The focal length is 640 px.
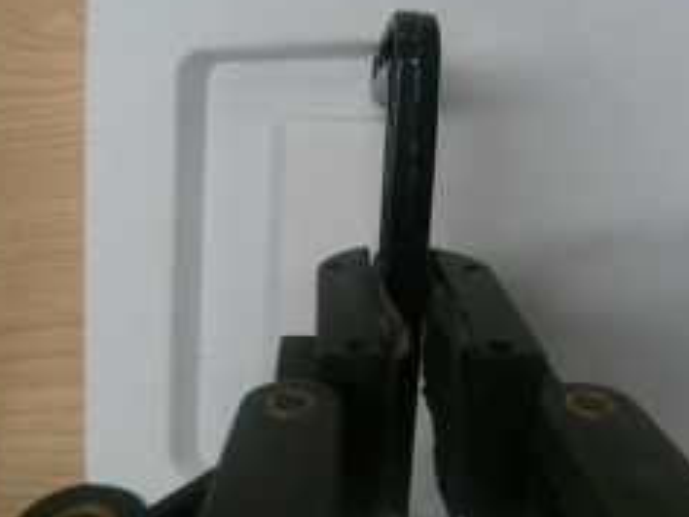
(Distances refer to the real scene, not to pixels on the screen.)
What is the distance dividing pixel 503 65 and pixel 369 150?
0.109 feet

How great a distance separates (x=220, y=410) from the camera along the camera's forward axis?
168 millimetres

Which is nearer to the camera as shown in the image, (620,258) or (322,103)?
(620,258)

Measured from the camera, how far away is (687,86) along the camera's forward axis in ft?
0.364

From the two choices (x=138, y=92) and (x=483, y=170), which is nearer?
(x=483, y=170)

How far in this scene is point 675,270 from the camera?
0.115 meters

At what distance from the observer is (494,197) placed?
12.7cm

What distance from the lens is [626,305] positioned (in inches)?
4.67

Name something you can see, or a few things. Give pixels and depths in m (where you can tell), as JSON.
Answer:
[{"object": "lid", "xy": [672, 208], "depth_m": 0.114}, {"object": "black handle", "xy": [413, 135]}]

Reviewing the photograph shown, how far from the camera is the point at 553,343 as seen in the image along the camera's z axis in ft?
0.412

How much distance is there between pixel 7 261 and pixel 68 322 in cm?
3.6

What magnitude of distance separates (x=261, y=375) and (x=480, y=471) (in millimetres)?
94

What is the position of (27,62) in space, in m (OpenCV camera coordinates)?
(-0.109, -0.067, 0.218)

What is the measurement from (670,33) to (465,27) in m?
0.037

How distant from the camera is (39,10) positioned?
21.4cm

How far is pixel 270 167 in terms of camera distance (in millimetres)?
153

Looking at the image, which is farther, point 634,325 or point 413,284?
point 634,325

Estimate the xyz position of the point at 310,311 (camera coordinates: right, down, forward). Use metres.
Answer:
(-0.008, 0.013, 0.151)
